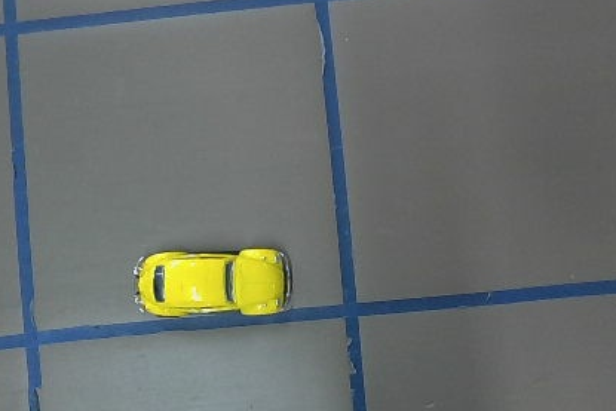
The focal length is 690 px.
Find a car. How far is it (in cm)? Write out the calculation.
Location: (248, 281)
Edge pixels: (135, 283), (290, 281)
Size in pixels = sqrt((290 - 135)^2 + (283 - 281)^2) = 155 px
Actual size ≈ 11.1 cm
Depth = focal length * actual size / size in pixels = 690 * 11.1 / 155 = 49.4 cm
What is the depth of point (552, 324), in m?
0.501
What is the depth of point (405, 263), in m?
0.509
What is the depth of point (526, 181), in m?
0.507
